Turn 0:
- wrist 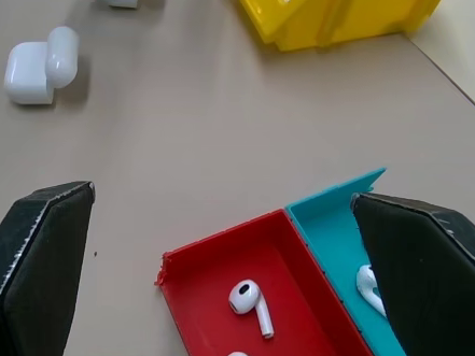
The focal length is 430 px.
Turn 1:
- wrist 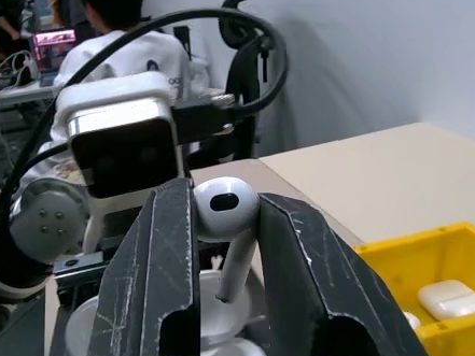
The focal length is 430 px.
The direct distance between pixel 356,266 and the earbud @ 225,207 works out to 35 millimetres.
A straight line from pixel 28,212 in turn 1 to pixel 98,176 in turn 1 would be 124 millimetres long.
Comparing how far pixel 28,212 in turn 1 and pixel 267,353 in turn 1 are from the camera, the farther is pixel 28,212 in turn 1.
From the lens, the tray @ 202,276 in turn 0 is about 229 millimetres away.
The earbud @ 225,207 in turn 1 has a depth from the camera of 96 millimetres.
